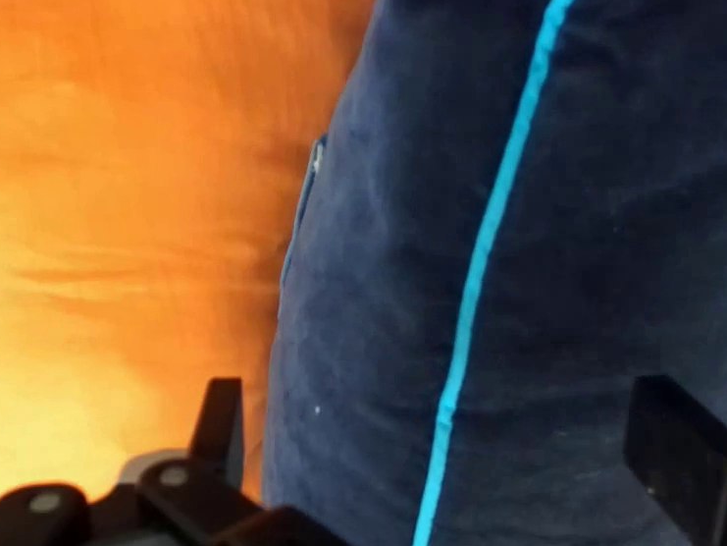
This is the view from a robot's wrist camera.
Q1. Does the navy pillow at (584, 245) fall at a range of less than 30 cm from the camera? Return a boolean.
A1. true

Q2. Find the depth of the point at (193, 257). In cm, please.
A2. 28.8

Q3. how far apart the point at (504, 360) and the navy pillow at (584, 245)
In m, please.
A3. 0.036

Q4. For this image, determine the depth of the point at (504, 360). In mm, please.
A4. 193

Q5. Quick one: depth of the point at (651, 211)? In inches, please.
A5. 7.0

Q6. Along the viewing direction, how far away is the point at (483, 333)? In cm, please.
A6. 19.2

